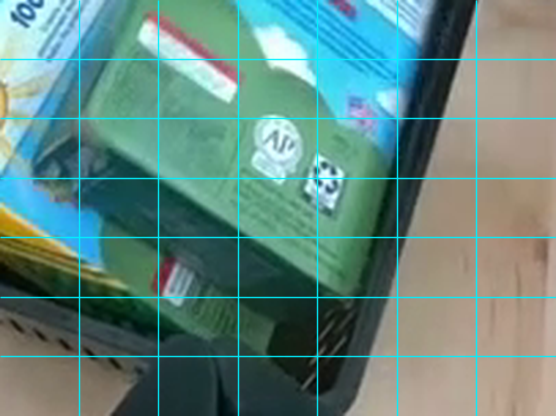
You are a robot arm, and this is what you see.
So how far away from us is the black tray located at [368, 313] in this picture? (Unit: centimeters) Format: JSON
{"answer_cm": 19.1}
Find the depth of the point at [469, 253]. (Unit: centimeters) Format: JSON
{"answer_cm": 25.7}
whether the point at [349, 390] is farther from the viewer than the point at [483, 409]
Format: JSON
{"answer": false}
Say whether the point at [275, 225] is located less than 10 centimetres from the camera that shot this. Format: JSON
{"answer": false}
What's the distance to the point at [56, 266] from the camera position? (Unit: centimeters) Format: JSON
{"answer_cm": 19.2}
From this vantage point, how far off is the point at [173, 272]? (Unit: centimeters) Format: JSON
{"answer_cm": 20.0}
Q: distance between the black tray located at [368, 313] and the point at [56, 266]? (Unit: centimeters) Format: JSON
{"answer_cm": 6.8}
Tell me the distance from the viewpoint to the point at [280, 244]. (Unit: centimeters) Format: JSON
{"answer_cm": 18.8}
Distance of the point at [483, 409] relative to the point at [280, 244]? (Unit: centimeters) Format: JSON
{"answer_cm": 8.0}
